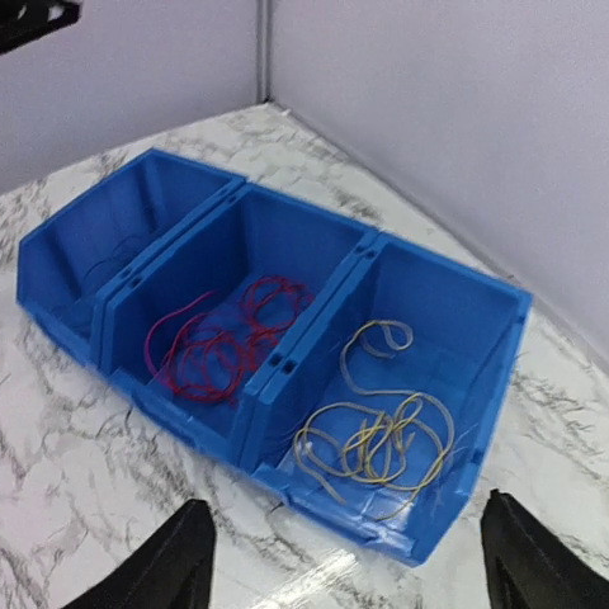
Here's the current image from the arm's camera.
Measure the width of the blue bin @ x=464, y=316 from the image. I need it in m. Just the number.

0.149

